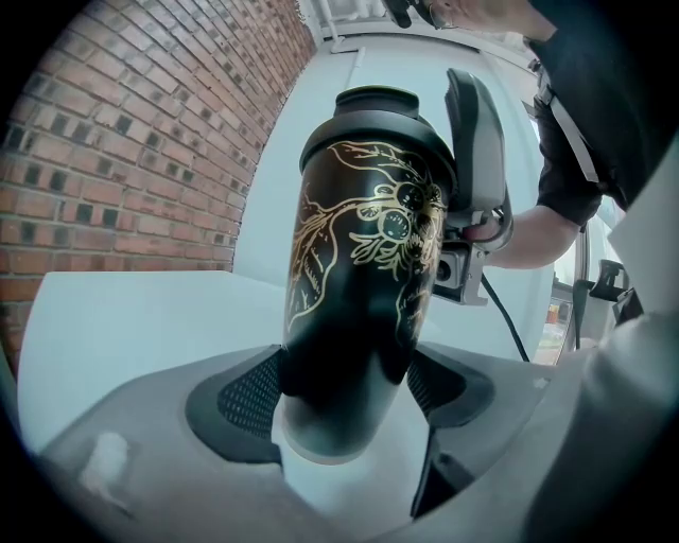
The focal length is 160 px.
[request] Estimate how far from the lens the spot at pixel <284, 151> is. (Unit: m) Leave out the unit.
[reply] 0.62
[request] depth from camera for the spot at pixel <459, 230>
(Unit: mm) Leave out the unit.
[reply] 107
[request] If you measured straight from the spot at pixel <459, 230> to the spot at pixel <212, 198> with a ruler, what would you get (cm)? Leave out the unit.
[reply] 73
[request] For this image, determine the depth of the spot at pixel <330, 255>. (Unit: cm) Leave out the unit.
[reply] 7
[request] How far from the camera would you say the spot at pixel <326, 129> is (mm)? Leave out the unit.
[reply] 75
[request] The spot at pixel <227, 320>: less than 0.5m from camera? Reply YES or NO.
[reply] YES
